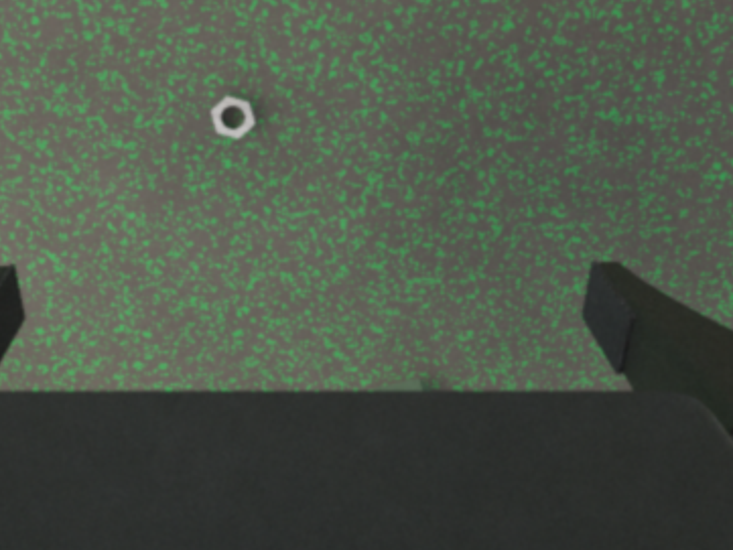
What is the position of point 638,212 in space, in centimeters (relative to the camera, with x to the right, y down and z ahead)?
(9.5, -2.3, 28.0)

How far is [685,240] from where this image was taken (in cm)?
28.7

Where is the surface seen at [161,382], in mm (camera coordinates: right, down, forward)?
(-82, 43, 298)

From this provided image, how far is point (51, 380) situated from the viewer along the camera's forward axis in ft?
0.961

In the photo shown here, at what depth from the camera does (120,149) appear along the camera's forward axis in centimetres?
24.9

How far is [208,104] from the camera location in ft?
0.804

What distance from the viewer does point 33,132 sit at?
24.4 cm

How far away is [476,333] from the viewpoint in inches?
11.77

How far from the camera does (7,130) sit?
9.54 inches

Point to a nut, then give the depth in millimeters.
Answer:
[224,122], 245 millimeters

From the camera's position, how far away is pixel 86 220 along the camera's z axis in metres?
0.261
